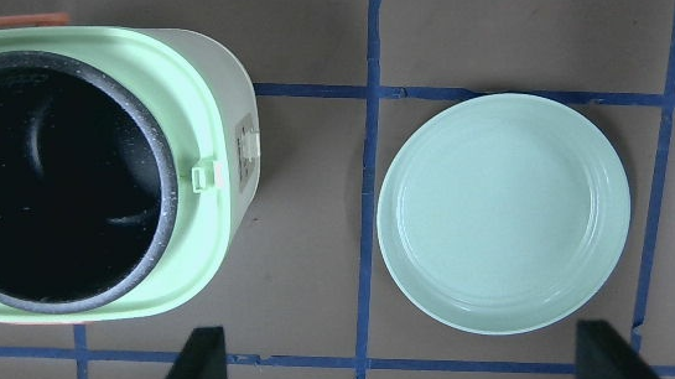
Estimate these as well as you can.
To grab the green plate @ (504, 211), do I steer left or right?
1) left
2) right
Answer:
2)
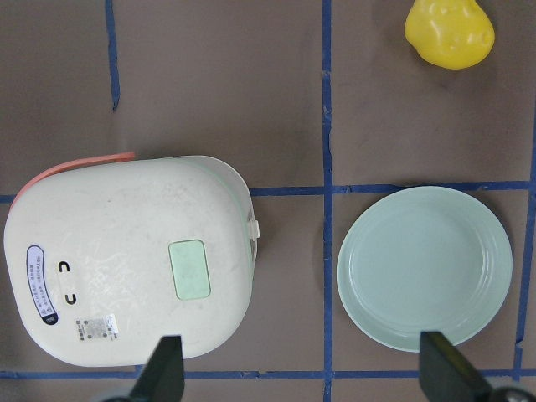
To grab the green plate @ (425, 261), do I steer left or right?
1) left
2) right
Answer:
2)
